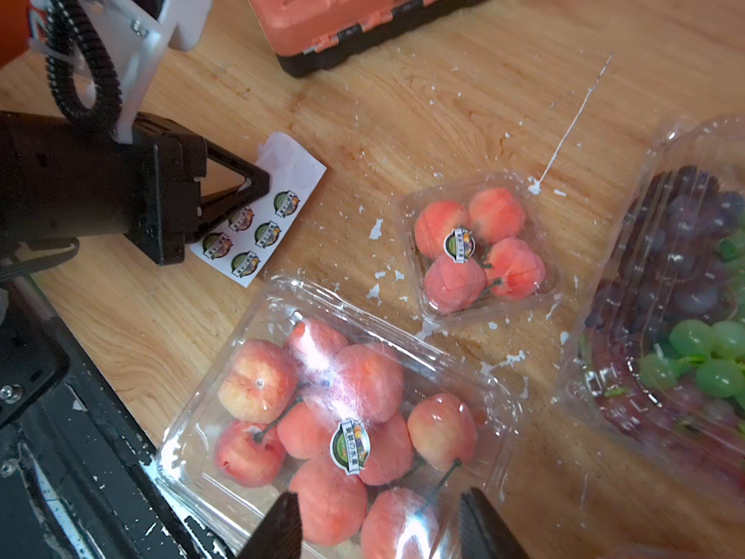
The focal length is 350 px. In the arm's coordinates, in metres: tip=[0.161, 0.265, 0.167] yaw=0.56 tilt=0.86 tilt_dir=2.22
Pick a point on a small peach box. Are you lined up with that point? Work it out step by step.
Small peach box: pixel (478, 246)
Going straight down, the gripper lands at: (402, 486)
Offset right in the picture ≈ 0.055 m
Offset up in the picture ≈ 0.145 m
Picture right, in the arm's axes = (cos(yaw), sin(yaw)) = (cos(0.56), sin(0.56)) = (0.847, 0.531)
Picture up, in the arm's axes = (-sin(yaw), cos(yaw)) = (-0.531, 0.847)
Move = offset right · picture right + offset up · picture up = 0.055 · (0.847, 0.531) + 0.145 · (-0.531, 0.847) = (-0.030, 0.152) m
Target = tip + move = (0.161, 0.265) + (-0.030, 0.152) = (0.131, 0.417) m
Length of the move = √((-0.030)² + 0.152²) = 0.155 m
Lined up (within 0.02 m)? 0.155 ≥ 0.02, so no
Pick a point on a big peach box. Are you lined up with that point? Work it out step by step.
Big peach box: pixel (325, 417)
Going straight down, the gripper lands at: (402, 486)
Offset right in the picture ≈ -0.041 m
Offset up in the picture ≈ 0.033 m
Picture right, in the arm's axes = (cos(yaw), sin(yaw)) = (cos(0.56), sin(0.56)) = (0.847, 0.531)
Picture up, in the arm's axes = (-sin(yaw), cos(yaw)) = (-0.531, 0.847)
Move = offset right · picture right + offset up · picture up = -0.041 · (0.847, 0.531) + 0.033 · (-0.531, 0.847) = (-0.052, 0.006) m
Target = tip + move = (0.161, 0.265) + (-0.052, 0.006) = (0.109, 0.271) m
Length of the move = √((-0.052)² + 0.006²) = 0.052 m
Lined up (within 0.02 m)? 0.052 ≥ 0.02, so no
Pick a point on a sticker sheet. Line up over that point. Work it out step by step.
Sticker sheet: pixel (294, 164)
Going straight down, the gripper lands at: (402, 486)
Offset right in the picture ≈ -0.100 m
Offset up in the picture ≈ 0.251 m
Picture right, in the arm's axes = (cos(yaw), sin(yaw)) = (cos(0.56), sin(0.56)) = (0.847, 0.531)
Picture up, in the arm's axes = (-sin(yaw), cos(yaw)) = (-0.531, 0.847)
Move = offset right · picture right + offset up · picture up = -0.100 · (0.847, 0.531) + 0.251 · (-0.531, 0.847) = (-0.218, 0.159) m
Target = tip + move = (0.161, 0.265) + (-0.218, 0.159) = (-0.057, 0.424) m
Length of the move = √((-0.218)² + 0.159²) = 0.270 m
Lined up before the move (within 0.02 m)? 0.270 ≥ 0.02, so no
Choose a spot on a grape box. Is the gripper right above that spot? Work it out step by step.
Grape box: pixel (735, 306)
Going straight down, the gripper lands at: (402, 486)
Offset right in the picture ≈ 0.188 m
Offset up in the picture ≈ 0.090 m
Picture right, in the arm's axes = (cos(yaw), sin(yaw)) = (cos(0.56), sin(0.56)) = (0.847, 0.531)
Picture up, in the arm's axes = (-sin(yaw), cos(yaw)) = (-0.531, 0.847)
Move = offset right · picture right + offset up · picture up = 0.188 · (0.847, 0.531) + 0.090 · (-0.531, 0.847) = (0.111, 0.176) m
Target = tip + move = (0.161, 0.265) + (0.111, 0.176) = (0.272, 0.441) m
Length of the move = √(0.111² + 0.176²) = 0.208 m
Lined up (within 0.02 m)? 0.208 ≥ 0.02, so no
